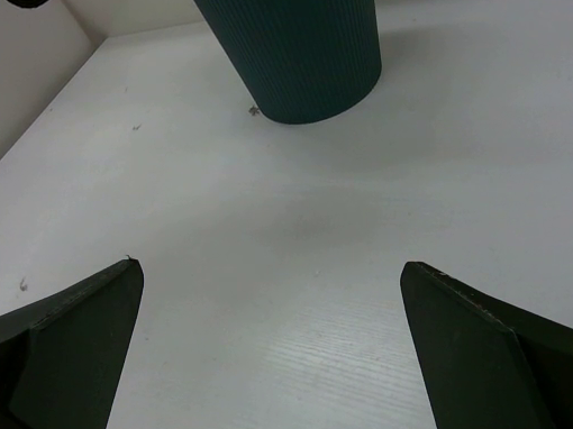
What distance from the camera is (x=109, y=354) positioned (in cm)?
12.2

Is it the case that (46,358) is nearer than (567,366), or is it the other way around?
(567,366)

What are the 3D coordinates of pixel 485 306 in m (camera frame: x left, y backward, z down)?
(-0.045, -0.101, 0.021)

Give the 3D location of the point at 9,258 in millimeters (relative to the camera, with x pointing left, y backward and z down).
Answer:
(358, -555, 58)

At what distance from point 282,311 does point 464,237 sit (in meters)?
0.161

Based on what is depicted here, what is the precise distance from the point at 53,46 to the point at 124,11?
0.160 m

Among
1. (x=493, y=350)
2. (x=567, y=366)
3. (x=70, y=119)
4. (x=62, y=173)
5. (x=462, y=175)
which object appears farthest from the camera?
(x=70, y=119)

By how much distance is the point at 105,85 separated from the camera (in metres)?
0.785

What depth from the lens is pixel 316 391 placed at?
32.6 centimetres

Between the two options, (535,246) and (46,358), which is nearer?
(46,358)

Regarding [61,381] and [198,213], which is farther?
[198,213]

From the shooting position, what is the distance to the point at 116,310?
0.417 ft

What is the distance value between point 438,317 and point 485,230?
0.894 ft

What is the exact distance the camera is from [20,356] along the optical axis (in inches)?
3.15

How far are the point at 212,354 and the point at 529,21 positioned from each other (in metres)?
0.497

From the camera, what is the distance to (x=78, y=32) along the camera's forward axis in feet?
2.980

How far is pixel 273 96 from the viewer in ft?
1.654

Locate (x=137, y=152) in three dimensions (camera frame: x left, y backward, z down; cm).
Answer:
(20.8, -60.9, -8.7)

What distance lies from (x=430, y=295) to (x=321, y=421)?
0.225m

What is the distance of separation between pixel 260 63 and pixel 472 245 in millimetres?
278

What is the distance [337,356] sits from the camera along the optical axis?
13.24 inches

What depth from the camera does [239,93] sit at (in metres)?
0.615

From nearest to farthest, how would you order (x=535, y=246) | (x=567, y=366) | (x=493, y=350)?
(x=567, y=366), (x=493, y=350), (x=535, y=246)
